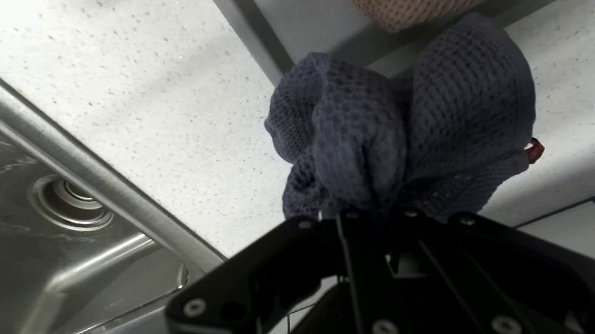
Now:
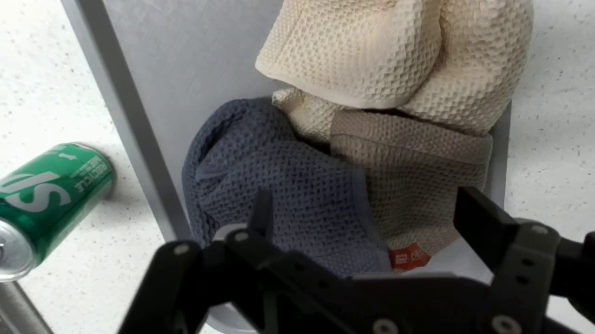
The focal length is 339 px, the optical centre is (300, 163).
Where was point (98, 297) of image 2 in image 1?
[157, 119]
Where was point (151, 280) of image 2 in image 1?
on the gripper
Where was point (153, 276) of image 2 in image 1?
on the gripper
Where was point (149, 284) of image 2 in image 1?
on the gripper
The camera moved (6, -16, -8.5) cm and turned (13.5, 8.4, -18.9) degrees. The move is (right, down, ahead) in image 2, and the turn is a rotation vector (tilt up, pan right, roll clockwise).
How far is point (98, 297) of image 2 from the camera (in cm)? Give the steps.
In image 1: (157, 119)
Lens distortion: small
Without the rotation = (157, 119) rotated by (-13.5, -8.4, 18.9) degrees = (109, 143)
Disparity in y = 143 - 297 = -154 px
Pixels from centre = 143 - 163 = -20 px
Depth = (focal length × move down - pixels from centre × move ahead) / disparity = (339 × (-16) - (-20) × (-8.5)) / (-154) = (-5424 - 170) / (-154) = -5594 / (-154) = 36.3 cm
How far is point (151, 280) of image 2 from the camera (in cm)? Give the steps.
In image 1: it moves with the camera, so can't triangulate
Depth ≈ 9.1 cm
